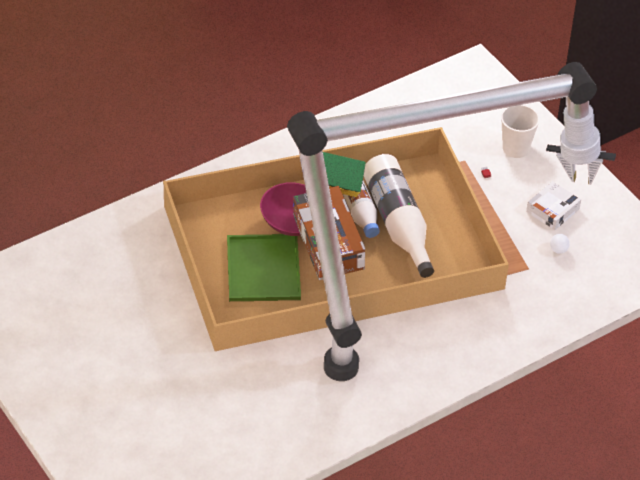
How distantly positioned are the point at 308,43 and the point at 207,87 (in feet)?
1.100

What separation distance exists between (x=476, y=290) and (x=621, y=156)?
1.611 m

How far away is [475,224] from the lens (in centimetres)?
432.6

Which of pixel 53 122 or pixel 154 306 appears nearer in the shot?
pixel 154 306

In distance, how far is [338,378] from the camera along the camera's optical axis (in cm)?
405.5

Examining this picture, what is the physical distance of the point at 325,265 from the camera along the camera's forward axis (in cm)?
382.0

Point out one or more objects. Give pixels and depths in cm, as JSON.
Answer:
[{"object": "box", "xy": [553, 205], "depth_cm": 435.5}, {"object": "bottle", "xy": [398, 209], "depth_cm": 427.1}]

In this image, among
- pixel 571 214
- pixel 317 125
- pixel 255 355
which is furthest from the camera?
pixel 571 214

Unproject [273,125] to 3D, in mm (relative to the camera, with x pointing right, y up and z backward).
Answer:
(-126, 310, -5746)

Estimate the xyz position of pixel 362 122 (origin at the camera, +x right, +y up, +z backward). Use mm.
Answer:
(72, 199, -3586)

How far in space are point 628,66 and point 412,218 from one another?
4.902 feet

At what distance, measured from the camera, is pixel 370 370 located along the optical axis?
408.6 centimetres

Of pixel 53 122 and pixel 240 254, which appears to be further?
pixel 53 122

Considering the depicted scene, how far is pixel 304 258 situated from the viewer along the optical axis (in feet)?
14.016

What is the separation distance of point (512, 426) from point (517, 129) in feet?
2.929

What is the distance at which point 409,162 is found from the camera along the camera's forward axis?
14.647ft

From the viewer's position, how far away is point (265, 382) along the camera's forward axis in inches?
159.78

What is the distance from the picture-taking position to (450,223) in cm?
435.0
